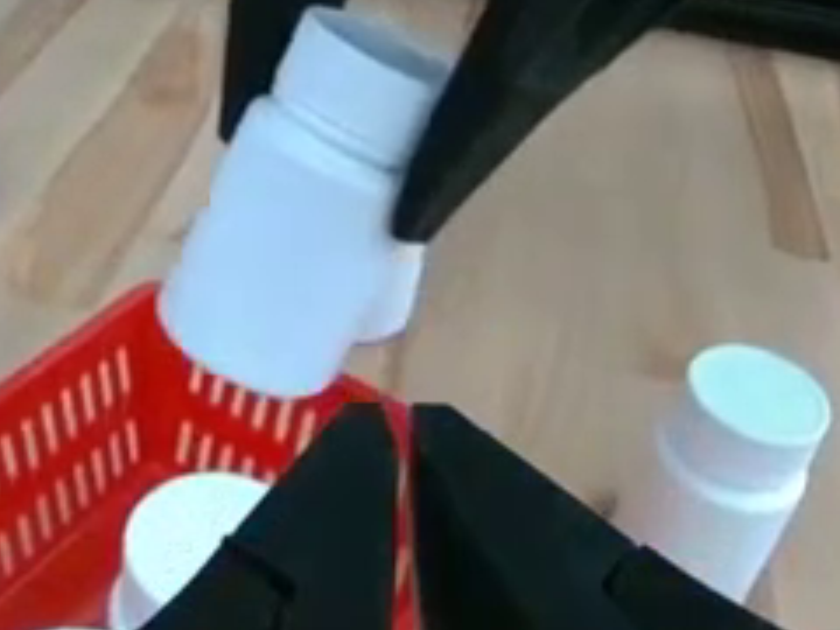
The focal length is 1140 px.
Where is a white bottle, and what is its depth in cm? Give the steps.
Position in the image: (715, 502)
Opposite edges: (660, 427), (799, 501)
Apparent span = sqrt((799 - 660)^2 + (501 - 427)^2) = 157 px
Real span ≈ 3.8 cm
Distance from the camera = focal length * real span / apparent span = 1140 * 3.8 / 157 = 27.6 cm
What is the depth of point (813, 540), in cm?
33.9
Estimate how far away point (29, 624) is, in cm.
28.4
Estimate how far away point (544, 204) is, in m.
0.470
